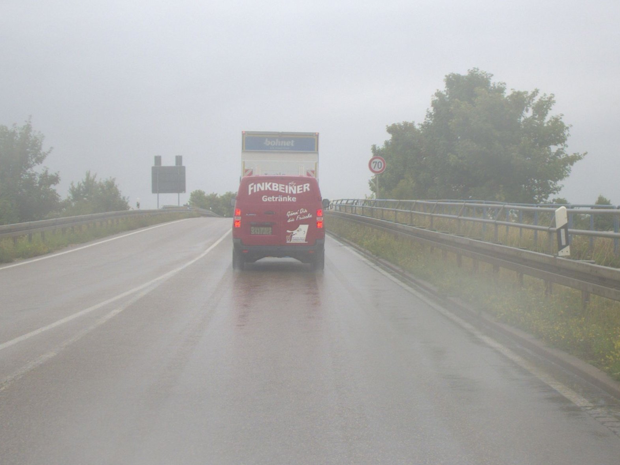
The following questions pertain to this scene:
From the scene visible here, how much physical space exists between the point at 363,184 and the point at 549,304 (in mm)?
28062

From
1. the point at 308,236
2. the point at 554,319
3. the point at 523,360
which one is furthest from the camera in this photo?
the point at 308,236

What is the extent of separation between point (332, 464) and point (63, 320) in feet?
29.4

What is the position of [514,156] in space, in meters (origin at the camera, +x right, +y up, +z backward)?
(7.94, 2.94, -52.53)

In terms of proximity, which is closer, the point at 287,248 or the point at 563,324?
the point at 563,324

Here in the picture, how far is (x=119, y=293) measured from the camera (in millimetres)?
20612

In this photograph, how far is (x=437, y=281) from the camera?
2306cm

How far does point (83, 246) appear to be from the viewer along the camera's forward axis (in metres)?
37.5

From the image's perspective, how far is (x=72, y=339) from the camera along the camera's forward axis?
14.3 metres

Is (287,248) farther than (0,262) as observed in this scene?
No

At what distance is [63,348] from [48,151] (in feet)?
150

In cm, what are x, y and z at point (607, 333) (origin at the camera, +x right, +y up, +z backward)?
(287, -96, -1304)

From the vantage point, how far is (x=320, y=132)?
44023 millimetres

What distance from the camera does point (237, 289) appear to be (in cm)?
2606

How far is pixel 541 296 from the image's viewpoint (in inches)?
633

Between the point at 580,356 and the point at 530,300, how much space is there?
3891mm

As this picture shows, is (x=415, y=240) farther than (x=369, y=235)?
No

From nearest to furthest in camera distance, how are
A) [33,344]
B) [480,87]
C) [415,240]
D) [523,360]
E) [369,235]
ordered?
[523,360]
[33,344]
[415,240]
[369,235]
[480,87]

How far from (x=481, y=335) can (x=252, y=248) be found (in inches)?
439

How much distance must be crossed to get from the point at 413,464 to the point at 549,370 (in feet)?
19.9

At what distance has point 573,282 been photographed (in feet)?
49.2

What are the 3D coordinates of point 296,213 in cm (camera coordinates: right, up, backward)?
(-26, 36, -2608)

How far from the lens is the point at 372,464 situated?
7826 mm
